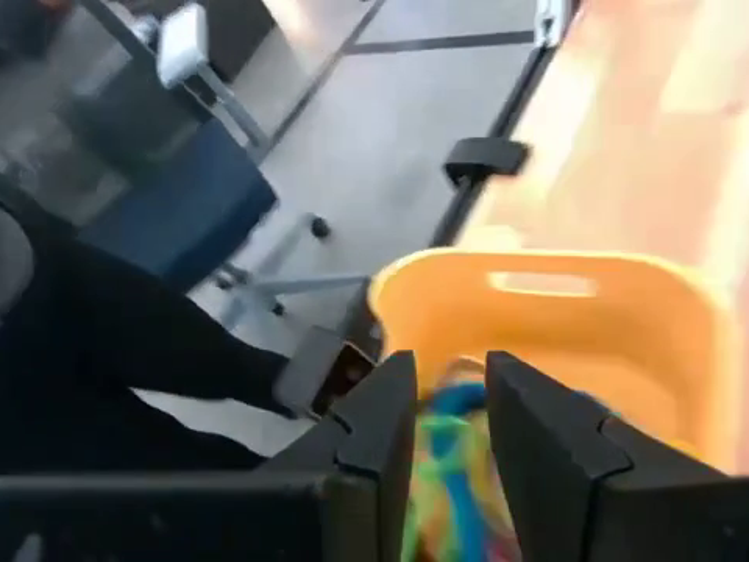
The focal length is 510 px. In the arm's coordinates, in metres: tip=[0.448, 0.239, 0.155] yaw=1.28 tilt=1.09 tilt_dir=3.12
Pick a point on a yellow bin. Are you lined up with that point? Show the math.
Yellow bin: at (606, 317)
Spot straight below the gripper: (580, 523)
Offset right in the picture ~ 0.033 m
Offset up in the picture ~ 0.070 m
Picture right, in the arm's axes = (cos(yaw), sin(yaw)) = (cos(1.28), sin(1.28)) = (0.287, 0.958)
Picture up, in the arm's axes = (-sin(yaw), cos(yaw)) = (-0.958, 0.287)
Move = offset right * picture right + offset up * picture up = 0.033 * (0.287, 0.958) + 0.070 * (-0.958, 0.287) = (-0.058, 0.052) m
New position = tip + move = (0.448, 0.239) + (-0.058, 0.052) = (0.390, 0.291) m
Length of the move = sqrt((-0.058)**2 + 0.052**2) = 0.078 m
Lined up (within 0.02 m)? 0.078 >= 0.02, so no
